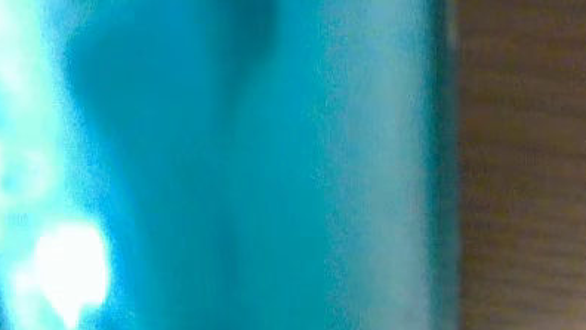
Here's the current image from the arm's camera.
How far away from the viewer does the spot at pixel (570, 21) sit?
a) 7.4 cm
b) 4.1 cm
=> a
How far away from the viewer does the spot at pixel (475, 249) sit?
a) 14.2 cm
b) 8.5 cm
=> b
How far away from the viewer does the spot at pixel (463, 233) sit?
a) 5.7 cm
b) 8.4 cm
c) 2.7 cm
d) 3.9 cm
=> b
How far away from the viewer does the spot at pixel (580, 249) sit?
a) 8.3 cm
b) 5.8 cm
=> a
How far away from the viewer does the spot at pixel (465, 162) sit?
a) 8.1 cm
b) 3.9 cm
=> a
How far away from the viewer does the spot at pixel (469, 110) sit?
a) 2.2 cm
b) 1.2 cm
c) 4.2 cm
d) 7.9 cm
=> d
